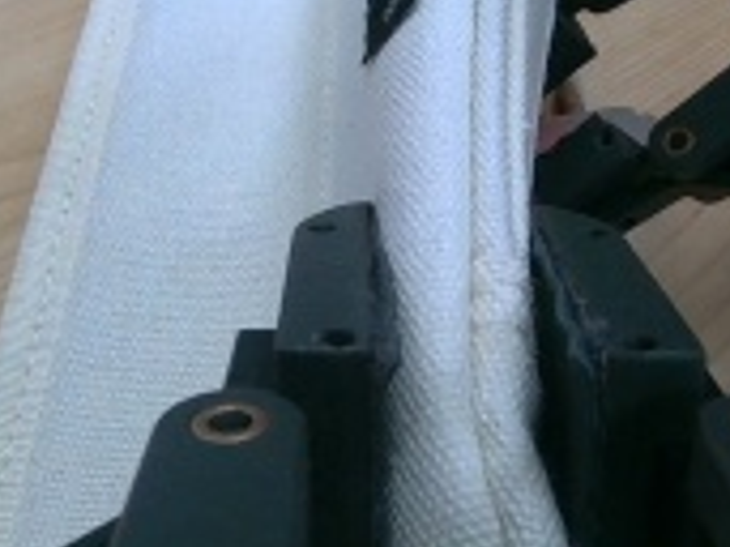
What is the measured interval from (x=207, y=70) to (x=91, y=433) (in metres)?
0.085

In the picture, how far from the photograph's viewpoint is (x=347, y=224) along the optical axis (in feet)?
0.354

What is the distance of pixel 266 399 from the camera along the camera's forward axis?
79mm

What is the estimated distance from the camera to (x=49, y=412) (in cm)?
16.7

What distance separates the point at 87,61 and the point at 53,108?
0.044 feet

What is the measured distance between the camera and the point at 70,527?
154 millimetres

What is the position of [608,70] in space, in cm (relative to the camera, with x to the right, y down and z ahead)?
(6.7, -5.5, 25.3)

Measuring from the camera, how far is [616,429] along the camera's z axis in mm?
80

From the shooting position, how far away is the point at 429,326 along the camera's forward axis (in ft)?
0.319

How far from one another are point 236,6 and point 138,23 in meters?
0.023

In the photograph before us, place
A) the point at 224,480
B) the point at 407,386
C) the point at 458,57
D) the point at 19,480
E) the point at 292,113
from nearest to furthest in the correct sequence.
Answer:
the point at 224,480
the point at 407,386
the point at 458,57
the point at 19,480
the point at 292,113

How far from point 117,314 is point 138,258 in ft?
0.041

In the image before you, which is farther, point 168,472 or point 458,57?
point 458,57

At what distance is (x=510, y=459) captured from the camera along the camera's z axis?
88mm

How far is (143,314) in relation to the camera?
177mm

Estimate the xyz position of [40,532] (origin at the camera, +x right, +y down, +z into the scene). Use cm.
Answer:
(-5.4, 4.3, 15.4)

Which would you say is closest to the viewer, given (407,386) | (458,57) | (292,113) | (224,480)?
(224,480)

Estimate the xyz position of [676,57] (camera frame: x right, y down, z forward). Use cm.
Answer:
(8.8, -6.1, 26.1)

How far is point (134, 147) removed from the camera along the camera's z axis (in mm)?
196

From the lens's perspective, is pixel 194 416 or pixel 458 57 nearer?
pixel 194 416

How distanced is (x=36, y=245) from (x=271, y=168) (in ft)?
0.160

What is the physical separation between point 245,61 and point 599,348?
0.475 feet

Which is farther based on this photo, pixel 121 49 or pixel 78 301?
pixel 121 49
